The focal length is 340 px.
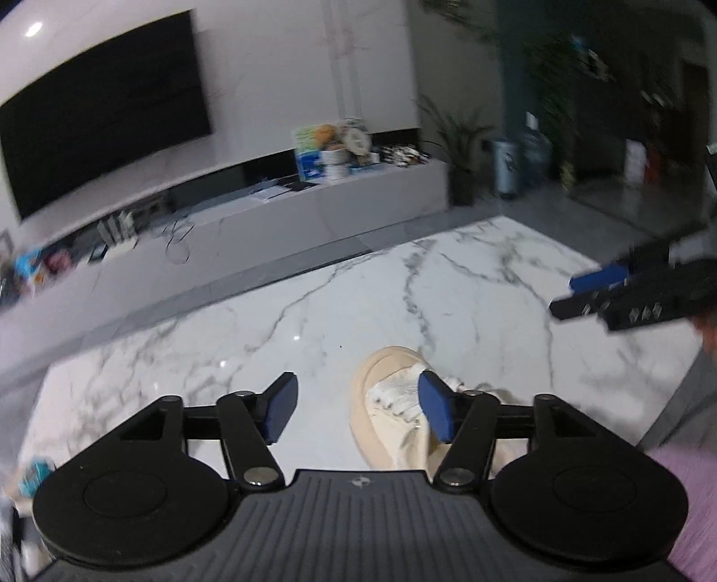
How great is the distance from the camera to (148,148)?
1244mm

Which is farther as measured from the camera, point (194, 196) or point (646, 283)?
point (194, 196)

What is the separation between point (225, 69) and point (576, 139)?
8.272ft

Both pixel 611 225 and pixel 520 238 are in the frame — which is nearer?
pixel 520 238

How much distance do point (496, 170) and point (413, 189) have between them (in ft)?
2.356

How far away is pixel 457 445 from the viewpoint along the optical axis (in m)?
0.071

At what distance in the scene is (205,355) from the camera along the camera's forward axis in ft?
1.613

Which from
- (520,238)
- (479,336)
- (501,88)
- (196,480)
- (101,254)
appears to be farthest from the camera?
(501,88)

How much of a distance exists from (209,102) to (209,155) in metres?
0.287

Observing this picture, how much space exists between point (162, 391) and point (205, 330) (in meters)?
0.147

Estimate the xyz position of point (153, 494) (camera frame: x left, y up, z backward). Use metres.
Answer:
(0.038, -0.036, -0.045)

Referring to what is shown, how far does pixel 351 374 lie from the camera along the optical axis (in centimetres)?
42.7

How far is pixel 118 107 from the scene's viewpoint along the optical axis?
1070 mm

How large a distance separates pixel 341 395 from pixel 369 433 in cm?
10.3

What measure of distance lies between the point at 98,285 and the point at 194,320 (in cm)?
120.7

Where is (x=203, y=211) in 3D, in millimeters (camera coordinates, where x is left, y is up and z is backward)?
(810, 459, -1563)

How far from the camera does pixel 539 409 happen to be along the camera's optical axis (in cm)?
8.3

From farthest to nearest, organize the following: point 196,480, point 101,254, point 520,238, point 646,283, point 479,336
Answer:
point 101,254, point 520,238, point 479,336, point 646,283, point 196,480

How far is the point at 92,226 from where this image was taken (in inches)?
53.10

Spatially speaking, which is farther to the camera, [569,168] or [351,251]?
[569,168]

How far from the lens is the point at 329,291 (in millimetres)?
598

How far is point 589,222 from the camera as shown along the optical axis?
1.676 meters

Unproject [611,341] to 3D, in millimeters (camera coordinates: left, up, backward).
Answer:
(-375, -63, -391)
